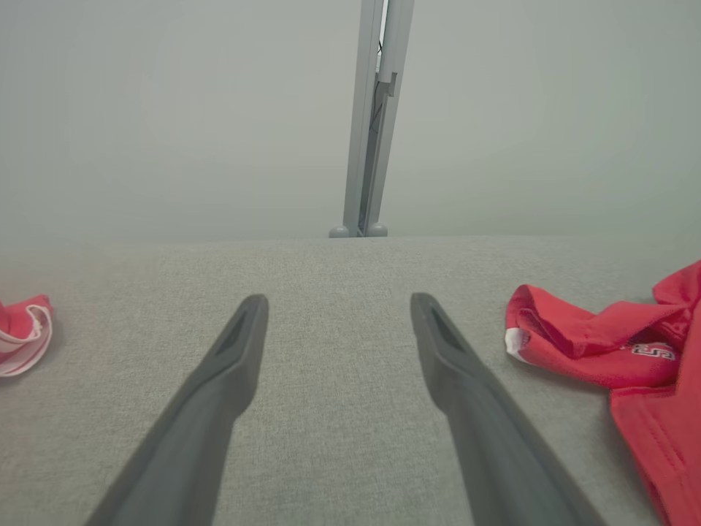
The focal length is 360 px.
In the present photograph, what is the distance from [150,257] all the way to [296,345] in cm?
19.0

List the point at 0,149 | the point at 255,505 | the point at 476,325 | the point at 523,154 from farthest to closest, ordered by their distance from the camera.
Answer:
the point at 523,154
the point at 0,149
the point at 476,325
the point at 255,505

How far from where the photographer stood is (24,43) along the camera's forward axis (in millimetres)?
453

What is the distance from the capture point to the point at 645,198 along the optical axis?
77.0 centimetres

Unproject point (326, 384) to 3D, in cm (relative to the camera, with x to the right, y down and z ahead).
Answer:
(-1.4, 7.5, 21.7)

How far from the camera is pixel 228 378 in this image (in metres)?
0.08

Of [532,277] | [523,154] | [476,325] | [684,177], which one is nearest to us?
[476,325]

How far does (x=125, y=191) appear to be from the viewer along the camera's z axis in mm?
583

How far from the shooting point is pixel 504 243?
0.42 metres

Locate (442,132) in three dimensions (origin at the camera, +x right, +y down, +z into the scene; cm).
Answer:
(16.2, -22.8, 63.6)

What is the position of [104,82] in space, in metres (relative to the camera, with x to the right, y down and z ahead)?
(-0.346, -0.254, 0.496)

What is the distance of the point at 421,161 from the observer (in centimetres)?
66.0

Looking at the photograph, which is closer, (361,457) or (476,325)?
(361,457)

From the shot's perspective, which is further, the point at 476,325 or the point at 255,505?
the point at 476,325

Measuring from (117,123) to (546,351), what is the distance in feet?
2.03

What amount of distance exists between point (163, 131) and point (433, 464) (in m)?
0.58

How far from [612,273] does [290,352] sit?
1.131 ft

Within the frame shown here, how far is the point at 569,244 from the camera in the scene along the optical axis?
0.43 meters

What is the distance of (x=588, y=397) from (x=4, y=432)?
0.34 metres

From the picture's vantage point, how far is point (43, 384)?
0.20m

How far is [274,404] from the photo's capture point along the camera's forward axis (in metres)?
0.20

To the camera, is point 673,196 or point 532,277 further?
point 673,196

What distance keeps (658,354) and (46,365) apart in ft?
1.29
